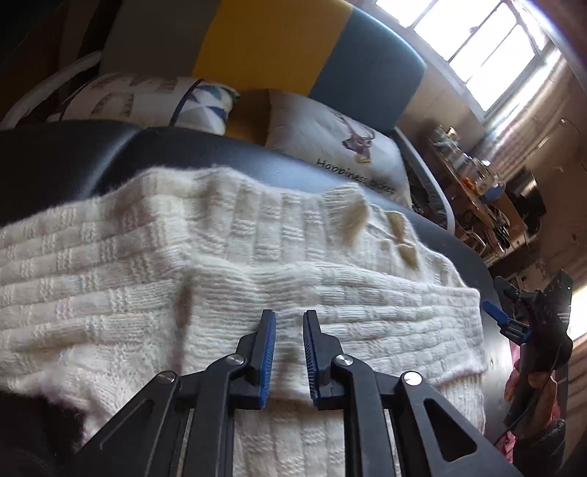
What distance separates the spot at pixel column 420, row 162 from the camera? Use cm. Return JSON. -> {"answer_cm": 63.4}
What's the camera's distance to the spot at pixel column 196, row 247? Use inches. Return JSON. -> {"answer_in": 5.5}
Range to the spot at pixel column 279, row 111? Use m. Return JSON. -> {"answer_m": 0.538}
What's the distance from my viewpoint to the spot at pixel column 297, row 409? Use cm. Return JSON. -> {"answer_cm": 11.6}
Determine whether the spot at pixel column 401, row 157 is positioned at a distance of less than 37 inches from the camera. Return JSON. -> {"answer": true}
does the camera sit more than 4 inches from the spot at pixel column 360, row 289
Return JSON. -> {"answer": true}
